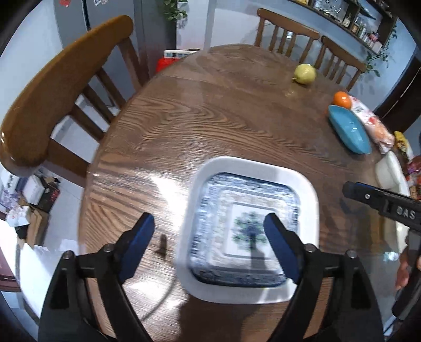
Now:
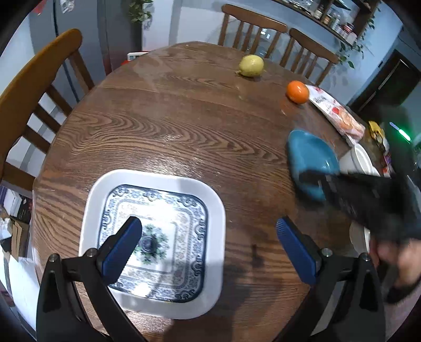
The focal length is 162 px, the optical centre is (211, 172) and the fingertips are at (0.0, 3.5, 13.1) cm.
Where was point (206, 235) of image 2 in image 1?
[298, 220]
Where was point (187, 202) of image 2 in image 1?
[283, 191]
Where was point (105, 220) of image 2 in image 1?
[202, 209]
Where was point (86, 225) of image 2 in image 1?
[187, 214]
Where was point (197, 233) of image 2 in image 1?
[292, 219]
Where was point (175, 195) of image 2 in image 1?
[273, 185]
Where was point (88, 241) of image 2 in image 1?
[186, 232]
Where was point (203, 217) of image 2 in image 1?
[296, 205]
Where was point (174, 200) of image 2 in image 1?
[272, 189]
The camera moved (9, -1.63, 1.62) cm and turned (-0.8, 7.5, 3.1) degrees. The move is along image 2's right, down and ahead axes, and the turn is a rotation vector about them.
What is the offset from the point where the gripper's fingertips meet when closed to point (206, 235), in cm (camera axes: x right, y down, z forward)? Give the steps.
Match in image 1: (298, 220)
Lens distortion: too large to triangulate
Estimated depth ≈ 16.6 cm
Right of the camera ≈ -0.6 cm
Down from the camera ≈ 6.8 cm
From the fingertips = (right, down, depth) - fingertips = (-0.6, 6.8, 16.6) - (0.0, 3.5, 13.1) = (-0.6, 3.3, 3.5) cm
Between the fingers? no
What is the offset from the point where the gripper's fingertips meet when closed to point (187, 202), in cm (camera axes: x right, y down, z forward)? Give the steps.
Match in image 1: (283, 191)
Lens distortion: too large to triangulate
Estimated depth ≈ 17.6 cm
Right of the camera = (x - centre x) * depth / focal length = (187 - 211) * 17.6 / 162 = -2.6 cm
Down from the camera = (y - centre y) * depth / focal length = (202 - 172) * 17.6 / 162 = 3.3 cm
From the fingertips = (right, down, depth) - fingertips = (-2.6, 3.3, 17.6) - (0.0, 3.5, 13.1) = (-2.6, -0.2, 4.5) cm
Between the fingers? no
